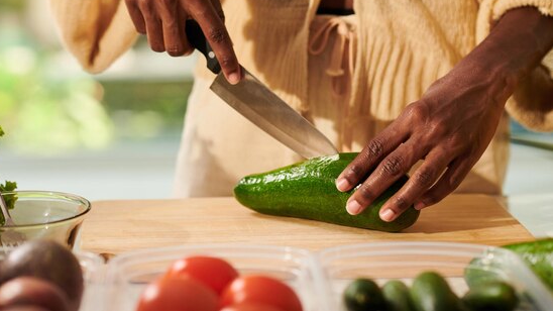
Question: For this image, is the camera closer to the knife near 261,105 or not, when compared with the red tomato near 204,271? True or false?
Answer: false

Question: For this image, is the camera closer to pixel 275,152 or not, when compared with the glass bowl? True or false?
Answer: false

Question: Depth reading at pixel 408,57?
Answer: 4.4 feet

Question: Tell me how far into the scene pixel 524,44 sits, measured from the camera.
Answer: 4.0 feet

Question: Check: pixel 434,12 nearer than 3.1 feet to camera? True or false?
Answer: false

Question: What's the spatial distance between the red tomato near 204,271 and the glass bowl near 24,216?
Answer: 0.9 feet

Question: Based on this photo, what's the distance between pixel 408,57 and pixel 524,44?
Answer: 0.5 feet

